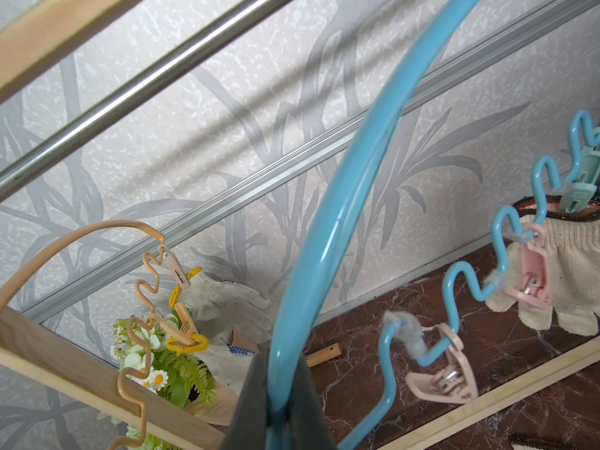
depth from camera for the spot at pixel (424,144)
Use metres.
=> 0.488 metres.
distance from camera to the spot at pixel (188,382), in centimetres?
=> 36.4 centimetres.
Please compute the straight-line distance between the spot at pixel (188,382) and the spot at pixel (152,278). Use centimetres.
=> 22.6 centimetres.
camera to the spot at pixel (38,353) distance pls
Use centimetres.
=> 14.8 centimetres.
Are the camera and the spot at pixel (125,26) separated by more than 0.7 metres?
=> Nope.
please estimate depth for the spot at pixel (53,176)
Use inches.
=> 14.3 inches.
